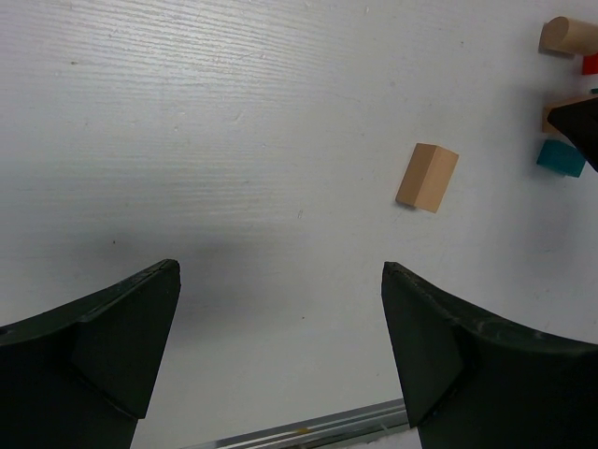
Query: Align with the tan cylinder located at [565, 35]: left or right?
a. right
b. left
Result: a
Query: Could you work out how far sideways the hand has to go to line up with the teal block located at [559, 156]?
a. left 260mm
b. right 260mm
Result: b
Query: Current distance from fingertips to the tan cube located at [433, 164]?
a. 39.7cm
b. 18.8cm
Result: b
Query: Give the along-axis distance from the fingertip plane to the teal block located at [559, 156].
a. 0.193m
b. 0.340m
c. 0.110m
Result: a
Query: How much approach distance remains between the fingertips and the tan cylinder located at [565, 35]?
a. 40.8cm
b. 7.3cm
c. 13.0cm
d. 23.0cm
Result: d
